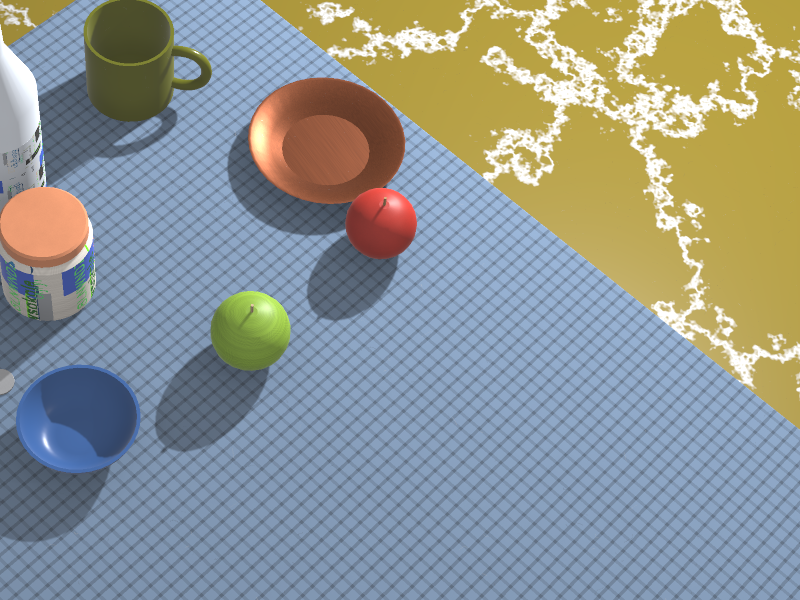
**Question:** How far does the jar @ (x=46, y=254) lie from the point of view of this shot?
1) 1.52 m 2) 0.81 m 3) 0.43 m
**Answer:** 1)

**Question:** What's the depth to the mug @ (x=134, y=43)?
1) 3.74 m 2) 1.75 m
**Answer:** 2)

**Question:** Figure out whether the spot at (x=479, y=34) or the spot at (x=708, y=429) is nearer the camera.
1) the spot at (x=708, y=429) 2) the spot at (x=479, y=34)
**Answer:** 1)

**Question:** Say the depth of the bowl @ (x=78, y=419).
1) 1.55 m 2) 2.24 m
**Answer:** 1)

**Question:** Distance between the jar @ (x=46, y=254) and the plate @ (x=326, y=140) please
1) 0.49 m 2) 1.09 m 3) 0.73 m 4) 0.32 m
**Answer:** 4)

